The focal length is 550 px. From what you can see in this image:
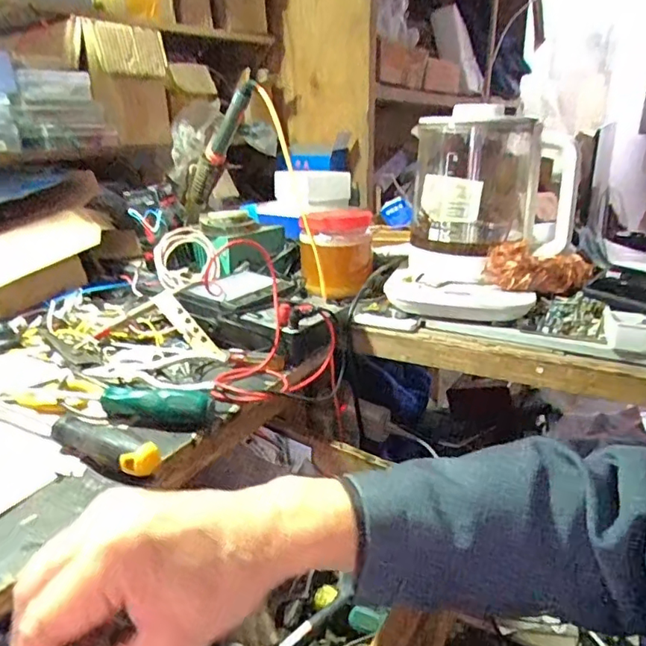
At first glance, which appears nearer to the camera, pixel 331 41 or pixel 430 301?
pixel 430 301

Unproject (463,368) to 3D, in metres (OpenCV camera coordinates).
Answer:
(0.151, 0.048, 0.592)

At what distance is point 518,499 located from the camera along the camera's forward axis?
32.3 centimetres

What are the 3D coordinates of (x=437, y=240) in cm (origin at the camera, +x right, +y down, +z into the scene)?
(13.8, -9.9, 66.6)

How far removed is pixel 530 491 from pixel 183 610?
0.668 ft

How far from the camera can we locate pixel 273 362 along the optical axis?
554 mm

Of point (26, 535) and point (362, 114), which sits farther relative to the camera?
point (362, 114)

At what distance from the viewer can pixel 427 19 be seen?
1390mm

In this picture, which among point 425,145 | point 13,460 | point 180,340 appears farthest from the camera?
point 425,145

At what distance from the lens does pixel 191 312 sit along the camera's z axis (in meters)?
0.604

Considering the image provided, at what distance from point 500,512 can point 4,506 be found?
32.3 cm

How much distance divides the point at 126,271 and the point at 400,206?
1.426 feet

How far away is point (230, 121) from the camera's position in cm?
66.5

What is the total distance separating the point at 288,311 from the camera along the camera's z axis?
1.803 ft

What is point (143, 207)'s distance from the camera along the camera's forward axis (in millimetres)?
739

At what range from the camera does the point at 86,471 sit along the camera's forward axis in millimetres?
408

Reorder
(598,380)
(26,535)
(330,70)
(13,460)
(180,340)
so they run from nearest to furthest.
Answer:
1. (26,535)
2. (13,460)
3. (598,380)
4. (180,340)
5. (330,70)

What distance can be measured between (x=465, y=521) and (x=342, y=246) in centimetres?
43.7

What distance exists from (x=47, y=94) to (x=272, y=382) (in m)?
0.442

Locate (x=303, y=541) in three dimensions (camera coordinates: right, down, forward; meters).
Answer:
(-0.010, 0.113, 0.285)

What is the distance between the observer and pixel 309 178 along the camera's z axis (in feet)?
2.862

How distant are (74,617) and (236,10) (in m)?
1.011

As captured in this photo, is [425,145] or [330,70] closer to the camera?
[425,145]
